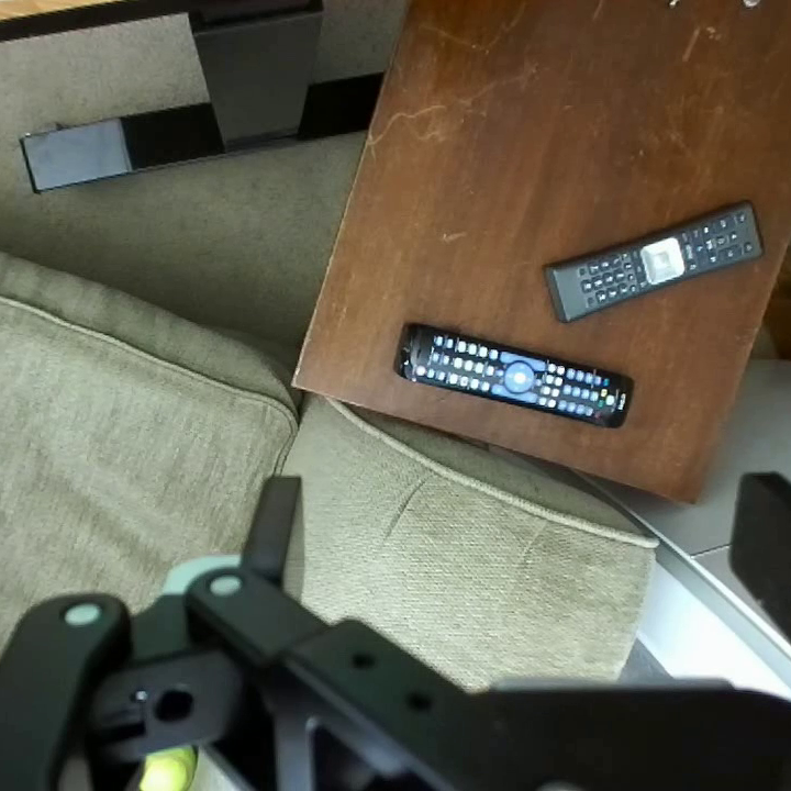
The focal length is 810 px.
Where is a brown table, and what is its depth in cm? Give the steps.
Position in the image: (497, 199)
Opposite edges: (369, 128), (784, 255)
Apparent size = √((784 − 369)² + (255 − 128)²) = 434 px
Real size ≈ 39.6 cm
Depth = focal length × real size ÷ apparent size = 810 × 39.6 ÷ 434 = 73.9 cm
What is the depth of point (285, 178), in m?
1.212
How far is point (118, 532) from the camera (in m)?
0.832
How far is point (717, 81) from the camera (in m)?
0.701
